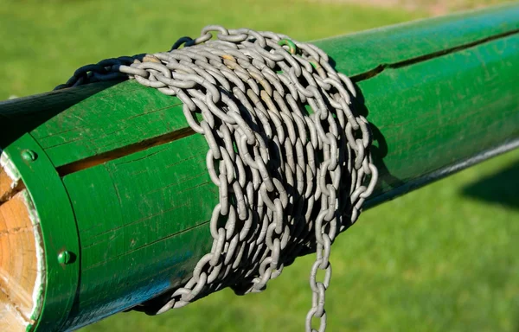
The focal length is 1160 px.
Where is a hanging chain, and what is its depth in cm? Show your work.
Position in the image: (261, 153)
Opposite edges: (217, 26), (323, 329)
Size in pixels = √((323 − 217)² + (329 − 26)²) = 321 px
Physical size ≈ 25.0 cm
Depth = focal length × physical size / size in pixels = 1160 × 25.0 / 321 = 90.3 cm
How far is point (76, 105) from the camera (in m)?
0.839
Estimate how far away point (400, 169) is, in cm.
104.3
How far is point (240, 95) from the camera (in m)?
0.885
